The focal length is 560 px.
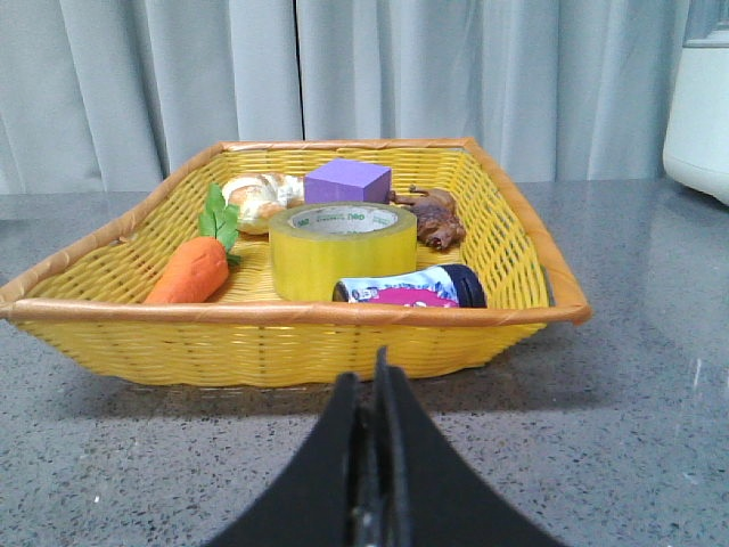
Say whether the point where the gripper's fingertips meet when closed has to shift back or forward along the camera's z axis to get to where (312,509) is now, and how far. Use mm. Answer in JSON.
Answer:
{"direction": "back", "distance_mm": 48}

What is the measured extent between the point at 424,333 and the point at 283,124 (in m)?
0.541

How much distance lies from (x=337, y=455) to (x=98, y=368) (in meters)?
0.259

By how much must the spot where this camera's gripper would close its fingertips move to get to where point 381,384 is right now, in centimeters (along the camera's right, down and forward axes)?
(0.1, -0.9, -1.1)

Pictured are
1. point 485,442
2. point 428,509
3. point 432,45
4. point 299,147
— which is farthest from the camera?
point 432,45

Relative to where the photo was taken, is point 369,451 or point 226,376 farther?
point 226,376

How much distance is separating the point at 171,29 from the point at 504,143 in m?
0.450

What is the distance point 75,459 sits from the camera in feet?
0.869

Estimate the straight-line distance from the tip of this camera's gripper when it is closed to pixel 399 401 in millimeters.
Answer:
21

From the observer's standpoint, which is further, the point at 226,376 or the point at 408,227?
the point at 408,227

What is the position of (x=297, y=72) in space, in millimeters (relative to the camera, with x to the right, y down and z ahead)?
(-81, -242, 726)

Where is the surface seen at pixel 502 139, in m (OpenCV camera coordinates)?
(0.189, -0.160, 0.748)

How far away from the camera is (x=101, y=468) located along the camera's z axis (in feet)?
0.847

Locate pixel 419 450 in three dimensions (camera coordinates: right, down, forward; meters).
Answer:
(0.009, 0.028, 0.082)

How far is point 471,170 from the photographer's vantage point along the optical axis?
549mm

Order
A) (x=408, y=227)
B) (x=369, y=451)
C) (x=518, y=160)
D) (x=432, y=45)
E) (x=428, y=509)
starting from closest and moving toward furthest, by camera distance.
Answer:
1. (x=428, y=509)
2. (x=369, y=451)
3. (x=408, y=227)
4. (x=432, y=45)
5. (x=518, y=160)

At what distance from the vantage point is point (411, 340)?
271 millimetres

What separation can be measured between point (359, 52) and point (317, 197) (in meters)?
0.315

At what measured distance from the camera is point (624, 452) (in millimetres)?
255

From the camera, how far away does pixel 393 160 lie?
604 millimetres

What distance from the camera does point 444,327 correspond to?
261 mm

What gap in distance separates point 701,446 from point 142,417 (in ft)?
0.888

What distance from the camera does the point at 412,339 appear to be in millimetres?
270

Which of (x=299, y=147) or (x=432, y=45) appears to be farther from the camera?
(x=432, y=45)

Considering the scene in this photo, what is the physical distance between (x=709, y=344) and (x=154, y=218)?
0.405 meters

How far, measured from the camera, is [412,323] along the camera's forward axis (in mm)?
256

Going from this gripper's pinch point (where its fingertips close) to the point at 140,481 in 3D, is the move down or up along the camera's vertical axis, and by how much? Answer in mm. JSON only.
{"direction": "down", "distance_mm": 65}
